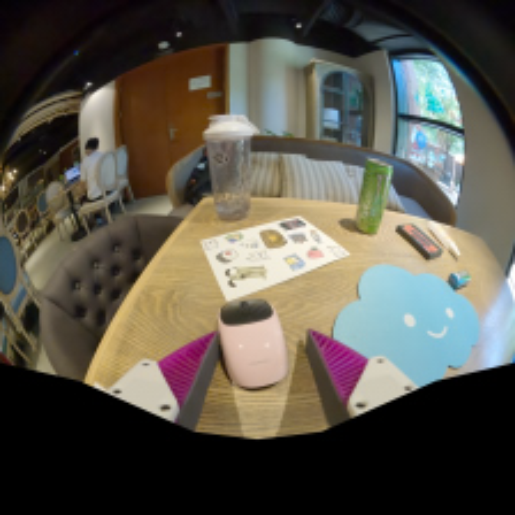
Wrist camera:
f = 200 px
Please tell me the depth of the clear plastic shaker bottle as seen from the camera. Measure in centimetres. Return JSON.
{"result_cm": 29.9}
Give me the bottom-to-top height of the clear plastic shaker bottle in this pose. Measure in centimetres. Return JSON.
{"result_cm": 20.9}
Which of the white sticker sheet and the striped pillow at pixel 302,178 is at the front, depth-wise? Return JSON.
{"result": "white sticker sheet"}
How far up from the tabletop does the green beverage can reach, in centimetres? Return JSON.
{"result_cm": 14.2}
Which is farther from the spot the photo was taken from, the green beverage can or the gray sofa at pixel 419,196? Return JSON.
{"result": "gray sofa"}
